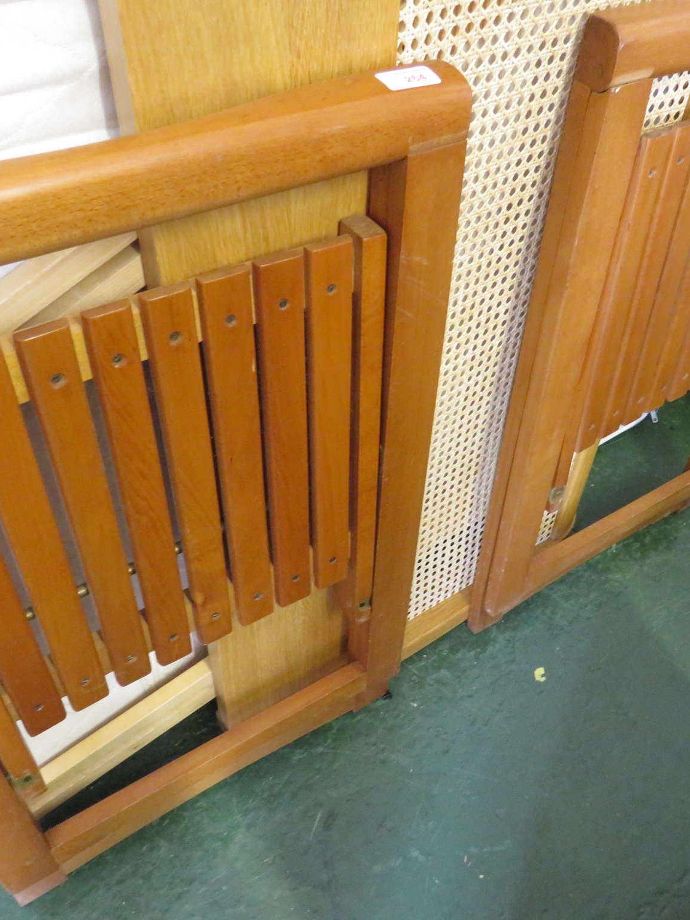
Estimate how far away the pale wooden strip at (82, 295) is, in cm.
78.8
